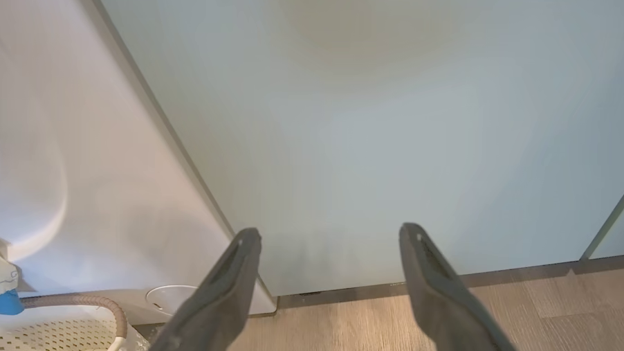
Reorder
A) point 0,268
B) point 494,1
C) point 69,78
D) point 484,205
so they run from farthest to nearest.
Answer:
point 0,268 → point 484,205 → point 69,78 → point 494,1

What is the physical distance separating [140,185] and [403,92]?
241 mm

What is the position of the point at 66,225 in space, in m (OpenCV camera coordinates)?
(-0.250, 0.051, 0.348)

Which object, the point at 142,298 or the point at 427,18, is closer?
the point at 427,18

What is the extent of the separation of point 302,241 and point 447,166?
0.175 m

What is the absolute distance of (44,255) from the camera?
0.387 m

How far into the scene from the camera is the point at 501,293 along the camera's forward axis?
487 mm

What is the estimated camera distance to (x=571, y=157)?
29.2cm

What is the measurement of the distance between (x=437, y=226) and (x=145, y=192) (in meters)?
0.297

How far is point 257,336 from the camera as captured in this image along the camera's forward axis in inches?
20.27

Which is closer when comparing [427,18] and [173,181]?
[427,18]

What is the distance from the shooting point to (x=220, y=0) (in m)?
0.203

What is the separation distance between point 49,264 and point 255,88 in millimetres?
358

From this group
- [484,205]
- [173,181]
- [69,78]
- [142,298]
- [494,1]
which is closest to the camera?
[494,1]

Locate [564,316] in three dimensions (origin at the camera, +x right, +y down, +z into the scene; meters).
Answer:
(0.366, 0.204, 0.445)

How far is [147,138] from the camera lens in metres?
0.274

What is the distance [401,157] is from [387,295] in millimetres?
313

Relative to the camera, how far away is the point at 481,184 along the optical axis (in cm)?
31.4

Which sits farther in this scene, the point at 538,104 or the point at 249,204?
the point at 249,204

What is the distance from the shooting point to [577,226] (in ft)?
1.202

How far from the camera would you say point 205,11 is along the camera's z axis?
207 millimetres

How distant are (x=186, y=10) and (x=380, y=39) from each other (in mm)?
120

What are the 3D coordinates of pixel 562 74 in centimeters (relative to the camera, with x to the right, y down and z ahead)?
(18.5, -7.5, 23.5)
